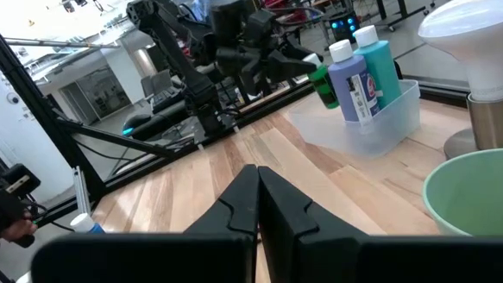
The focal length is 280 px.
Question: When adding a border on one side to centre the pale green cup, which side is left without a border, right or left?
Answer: left

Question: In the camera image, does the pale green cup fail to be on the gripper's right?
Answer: no

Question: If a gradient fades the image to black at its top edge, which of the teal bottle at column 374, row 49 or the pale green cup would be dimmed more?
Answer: the teal bottle

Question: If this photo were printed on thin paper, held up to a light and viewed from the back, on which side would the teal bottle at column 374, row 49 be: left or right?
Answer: left

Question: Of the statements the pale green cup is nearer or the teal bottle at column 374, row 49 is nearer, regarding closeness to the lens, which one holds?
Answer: the pale green cup is nearer

